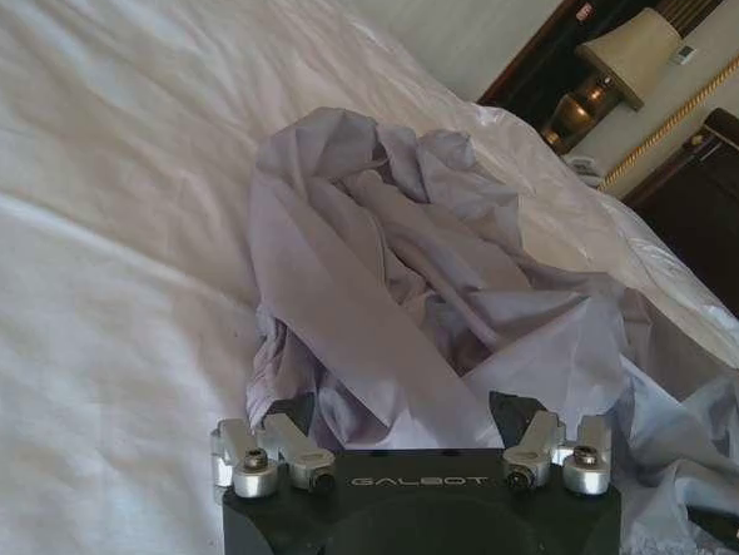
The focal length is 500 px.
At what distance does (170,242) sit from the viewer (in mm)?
270

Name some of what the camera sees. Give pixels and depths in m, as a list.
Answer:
- clothes [401,287]: 0.344 m

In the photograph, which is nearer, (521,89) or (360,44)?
(360,44)

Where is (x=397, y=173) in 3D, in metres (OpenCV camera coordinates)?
(0.030, -0.109, 0.524)

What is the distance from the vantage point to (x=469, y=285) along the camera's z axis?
0.353m

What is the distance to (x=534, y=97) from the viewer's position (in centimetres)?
367.3

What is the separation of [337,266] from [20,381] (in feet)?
0.492

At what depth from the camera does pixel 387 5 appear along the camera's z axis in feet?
10.828

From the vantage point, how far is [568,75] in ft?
11.725

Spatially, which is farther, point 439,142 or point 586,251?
point 586,251

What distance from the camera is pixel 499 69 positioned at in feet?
12.050

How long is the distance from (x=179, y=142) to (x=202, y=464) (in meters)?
0.234

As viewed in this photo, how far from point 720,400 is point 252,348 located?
20.65 inches

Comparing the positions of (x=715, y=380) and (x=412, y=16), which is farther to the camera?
(x=412, y=16)

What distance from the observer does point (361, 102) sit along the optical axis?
2.342 feet

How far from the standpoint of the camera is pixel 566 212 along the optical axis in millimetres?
1194

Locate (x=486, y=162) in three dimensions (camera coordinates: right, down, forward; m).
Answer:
(0.260, -0.255, 1.097)

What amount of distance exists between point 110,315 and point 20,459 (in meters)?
0.071
